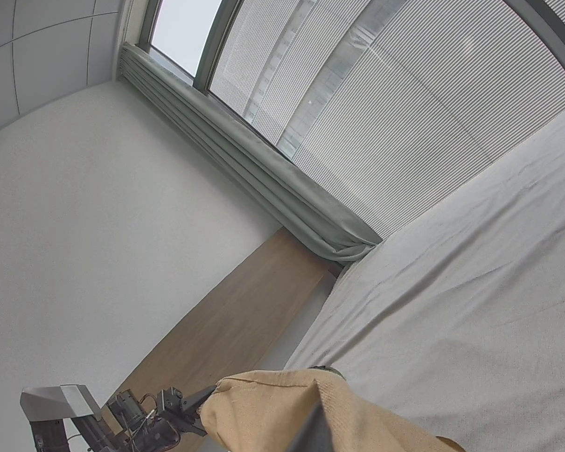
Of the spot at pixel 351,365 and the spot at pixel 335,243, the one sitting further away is the spot at pixel 335,243.
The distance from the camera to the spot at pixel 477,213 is 22 in.
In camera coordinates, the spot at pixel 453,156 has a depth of 37 in.
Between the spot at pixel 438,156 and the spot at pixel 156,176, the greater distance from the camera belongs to the spot at pixel 156,176.
